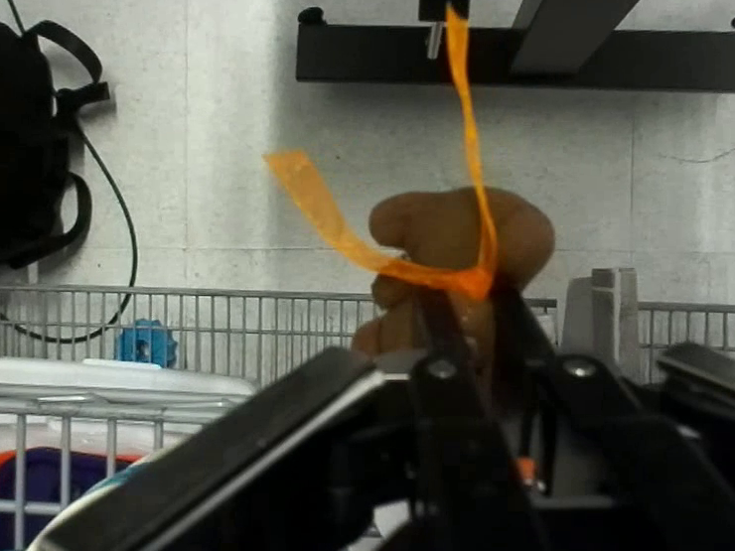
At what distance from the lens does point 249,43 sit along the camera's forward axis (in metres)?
1.03

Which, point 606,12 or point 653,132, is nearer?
point 606,12

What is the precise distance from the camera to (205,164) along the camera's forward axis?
41.21 inches

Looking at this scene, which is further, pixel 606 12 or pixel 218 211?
pixel 218 211

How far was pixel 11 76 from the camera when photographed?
0.91m

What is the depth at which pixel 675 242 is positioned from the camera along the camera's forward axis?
0.98 meters

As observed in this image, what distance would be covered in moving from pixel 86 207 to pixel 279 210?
290 mm

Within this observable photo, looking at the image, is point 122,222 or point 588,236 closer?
point 588,236

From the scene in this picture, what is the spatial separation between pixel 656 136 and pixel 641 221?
0.378 ft

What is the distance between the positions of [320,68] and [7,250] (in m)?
0.47

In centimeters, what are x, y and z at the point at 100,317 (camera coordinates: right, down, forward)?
(-38.8, 6.1, 105.0)

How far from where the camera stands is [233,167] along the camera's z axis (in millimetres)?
1042

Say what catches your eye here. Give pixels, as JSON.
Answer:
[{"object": "orange ribbon", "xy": [478, 280]}]

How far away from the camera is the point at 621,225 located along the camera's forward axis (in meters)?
0.99

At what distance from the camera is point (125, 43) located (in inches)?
41.37

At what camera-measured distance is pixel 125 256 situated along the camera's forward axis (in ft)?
3.49

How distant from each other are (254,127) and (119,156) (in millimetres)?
208

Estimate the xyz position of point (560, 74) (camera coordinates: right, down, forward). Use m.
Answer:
(0.234, -0.244, 0.887)
